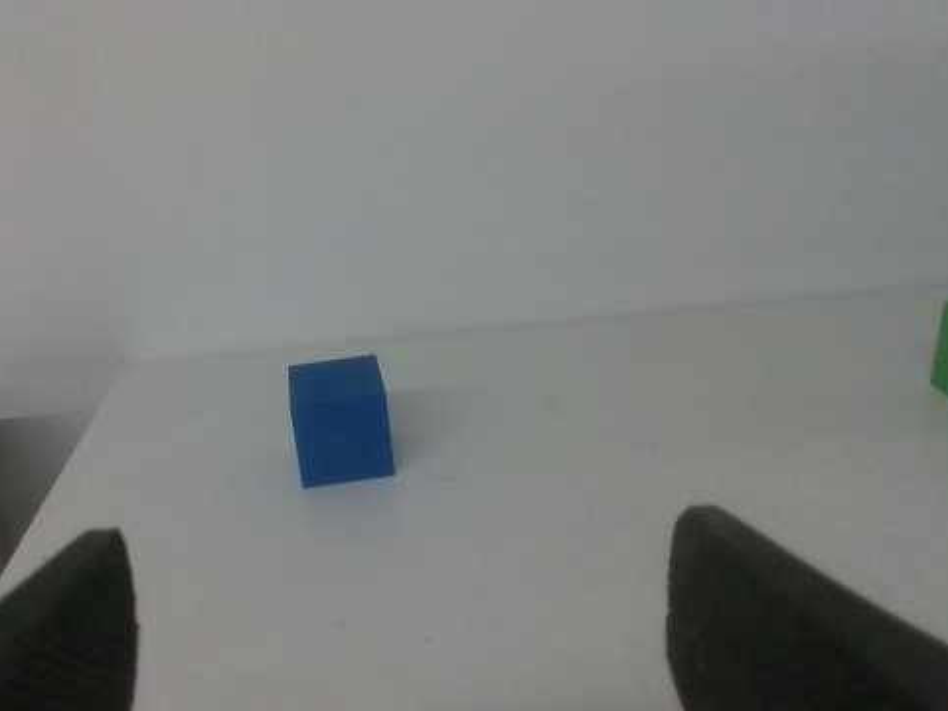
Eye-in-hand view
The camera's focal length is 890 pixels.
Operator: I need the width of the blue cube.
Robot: 5.0 cm
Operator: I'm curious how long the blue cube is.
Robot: 7.1 cm
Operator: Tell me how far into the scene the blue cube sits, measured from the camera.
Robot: 46.8 cm
